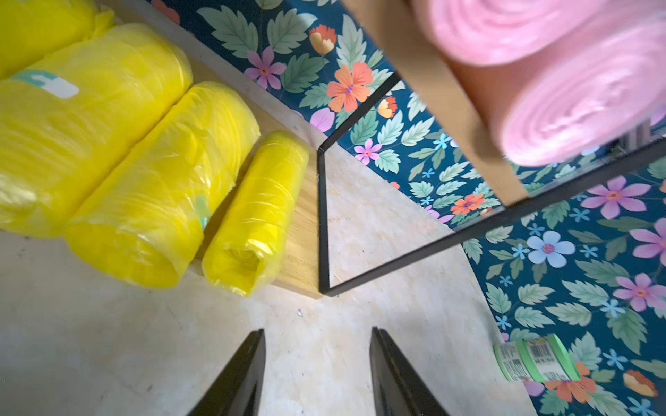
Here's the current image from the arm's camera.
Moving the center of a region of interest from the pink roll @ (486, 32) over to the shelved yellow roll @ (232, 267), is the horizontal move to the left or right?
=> Left.
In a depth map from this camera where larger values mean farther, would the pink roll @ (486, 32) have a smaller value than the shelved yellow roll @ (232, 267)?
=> Yes.
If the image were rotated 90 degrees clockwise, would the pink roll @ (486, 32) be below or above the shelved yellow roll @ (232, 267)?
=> Below.
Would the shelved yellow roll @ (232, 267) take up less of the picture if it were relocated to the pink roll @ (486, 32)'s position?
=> No.
